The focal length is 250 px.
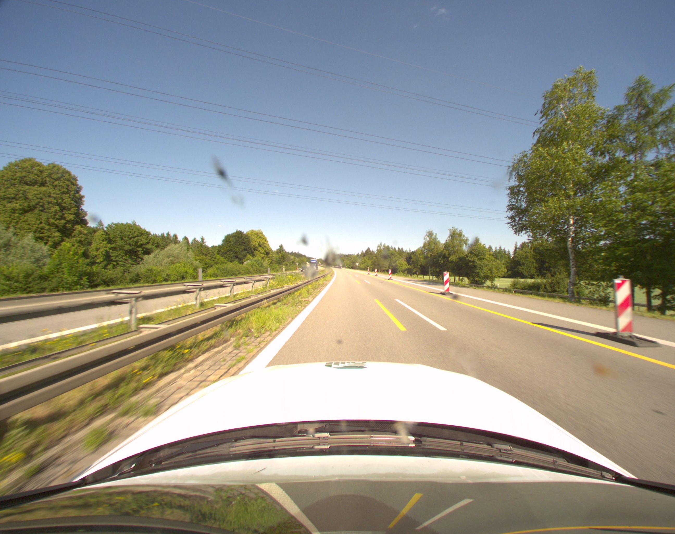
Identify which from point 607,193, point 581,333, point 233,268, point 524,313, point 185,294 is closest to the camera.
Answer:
point 581,333

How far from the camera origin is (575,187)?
1301 centimetres

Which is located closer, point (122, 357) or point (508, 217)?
point (122, 357)

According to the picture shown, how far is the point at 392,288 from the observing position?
58.1ft

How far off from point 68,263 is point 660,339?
2591cm

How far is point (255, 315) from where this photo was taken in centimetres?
645

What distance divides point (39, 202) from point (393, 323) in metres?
79.7

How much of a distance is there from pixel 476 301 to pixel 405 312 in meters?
4.78

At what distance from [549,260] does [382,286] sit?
36.3ft

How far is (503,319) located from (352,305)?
522 centimetres

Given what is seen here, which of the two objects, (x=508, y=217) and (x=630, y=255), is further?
(x=508, y=217)

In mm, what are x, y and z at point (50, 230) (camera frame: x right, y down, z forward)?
(-61767, -7379, 53540)

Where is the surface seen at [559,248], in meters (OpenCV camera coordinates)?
(12.45, -0.99, 14.48)

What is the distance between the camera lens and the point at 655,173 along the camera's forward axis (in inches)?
380

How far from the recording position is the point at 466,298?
458 inches

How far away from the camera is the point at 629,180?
34.2 feet

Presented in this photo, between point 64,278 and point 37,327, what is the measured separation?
1511 cm

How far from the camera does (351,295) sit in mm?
13910

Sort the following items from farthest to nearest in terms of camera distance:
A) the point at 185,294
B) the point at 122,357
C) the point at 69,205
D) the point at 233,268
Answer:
the point at 69,205, the point at 233,268, the point at 185,294, the point at 122,357

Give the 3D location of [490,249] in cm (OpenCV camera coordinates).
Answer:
(3338, -363, 5697)

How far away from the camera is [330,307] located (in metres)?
9.97

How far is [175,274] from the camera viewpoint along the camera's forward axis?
1026 inches
